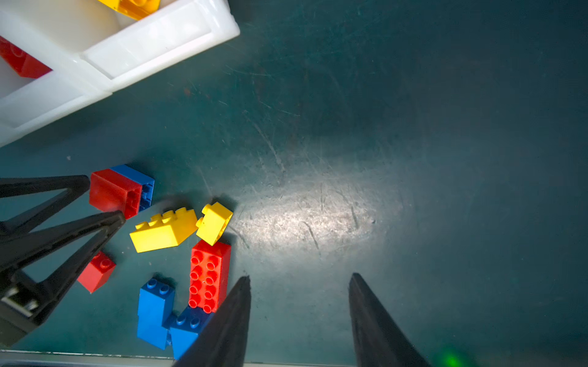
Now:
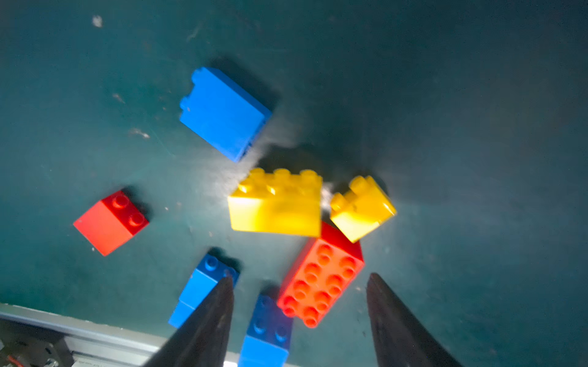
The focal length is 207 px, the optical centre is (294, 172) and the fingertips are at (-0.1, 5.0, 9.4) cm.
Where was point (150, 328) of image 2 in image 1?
[135, 350]
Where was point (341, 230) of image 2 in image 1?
[204, 239]
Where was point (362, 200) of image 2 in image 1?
[205, 217]
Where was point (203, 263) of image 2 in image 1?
[146, 284]
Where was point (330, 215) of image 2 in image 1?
[197, 232]
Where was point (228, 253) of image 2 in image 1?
[164, 274]
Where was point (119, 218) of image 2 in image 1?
[95, 265]
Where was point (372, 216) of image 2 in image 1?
[215, 226]
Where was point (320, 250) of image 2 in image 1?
[193, 255]
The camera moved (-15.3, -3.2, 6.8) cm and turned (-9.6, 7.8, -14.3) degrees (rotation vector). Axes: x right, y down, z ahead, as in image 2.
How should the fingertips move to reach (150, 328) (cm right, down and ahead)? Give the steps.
In image 1: (135, 350)
Lens distortion: small
With the camera's turn undone = (135, 350) rotated by (9.6, -7.8, 14.3) degrees = (69, 269)
Parallax in x = 69 - 150 = -81 px
Pixels from centre = 69 - 294 = -225 px
Depth = (focal length * move right - pixels from centre * move ahead) / parallax = (207 * (-15.3) - (-225) * 6.8) / (-81) = (-3167.1 - (-1530)) / (-81) = -1637.1 / (-81) = 20.2 cm
Right of the camera ≈ -14.1 cm
Down from the camera ≈ 14.4 cm
Offset = (right, down, depth) - fingertips = (-14.1, 14.4, 20.2) - (-0.1, 5.0, 9.4) = (-14.0, 9.4, 10.8) cm
Would closing now pinch that exact spot? no
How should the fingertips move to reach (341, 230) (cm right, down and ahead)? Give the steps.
In image 1: (204, 239)
Lens distortion: small
With the camera's turn undone = (204, 239) rotated by (9.6, -7.8, 14.3) degrees = (161, 178)
Parallax in x = 161 - 341 = -180 px
Pixels from centre = 161 - 294 = -133 px
Depth = (focal length * move right - pixels from centre * move ahead) / parallax = (207 * (-15.3) - (-133) * 6.8) / (-180) = (-3167.1 - (-904.4)) / (-180) = -2262.7 / (-180) = 12.6 cm
Right of the camera = (x - centre x) * depth / focal length = (341 - 294) * 12.6 / 207 = 2.9 cm
Down from the camera = (y - centre y) * depth / focal length = (230 - 172) * 12.6 / 207 = 3.5 cm
Offset = (right, down, depth) - fingertips = (2.9, 3.5, 12.6) - (-0.1, 5.0, 9.4) = (3.0, -1.5, 3.2) cm
Would closing now pinch that exact spot? no
